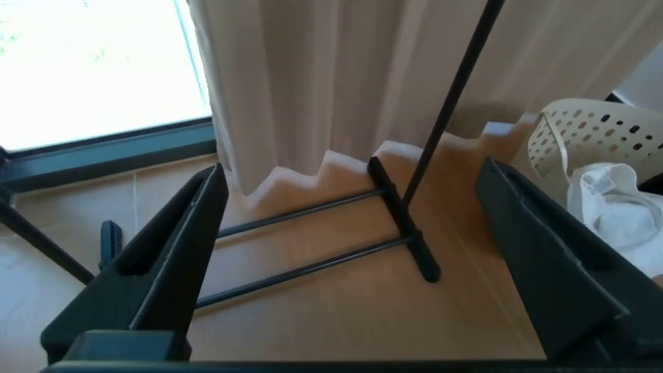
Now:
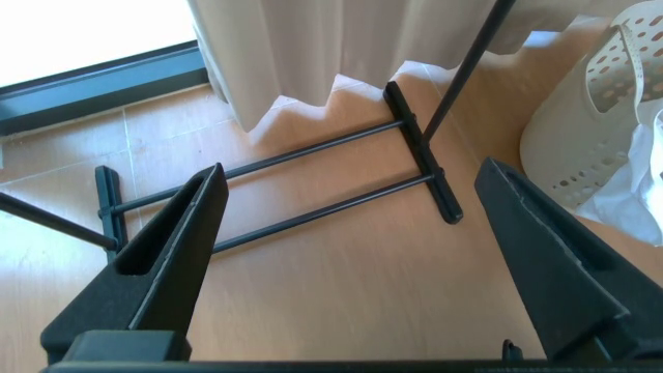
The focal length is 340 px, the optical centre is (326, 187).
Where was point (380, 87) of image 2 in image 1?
[364, 161]
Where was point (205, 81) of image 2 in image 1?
[213, 151]
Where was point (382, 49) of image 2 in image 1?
[366, 129]
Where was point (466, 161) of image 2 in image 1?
[442, 226]
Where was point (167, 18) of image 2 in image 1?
[185, 99]
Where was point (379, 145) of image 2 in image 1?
[364, 211]
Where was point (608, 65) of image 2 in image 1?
[550, 146]
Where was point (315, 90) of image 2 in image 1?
[308, 159]
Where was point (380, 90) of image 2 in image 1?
[364, 164]
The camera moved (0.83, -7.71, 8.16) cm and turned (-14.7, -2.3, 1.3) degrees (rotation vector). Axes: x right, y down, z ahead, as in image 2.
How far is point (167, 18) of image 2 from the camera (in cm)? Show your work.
Same point in image 1: (185, 99)
Lens distortion: small
Corrected for the turn = (185, 99) rotated by (14.7, 2.3, -1.3) degrees = (184, 3)
Shift in x = 184 - 167 = 17 px
Pixels from centre = 184 - 326 = -142 px
Depth = (focal length * move right - pixels from centre * move ahead) / shift = (340 * 0.83 - (-142) * 8.16) / 17 = (282.2 - (-1158.72)) / 17 = 1440.92 / 17 = 84.8 cm
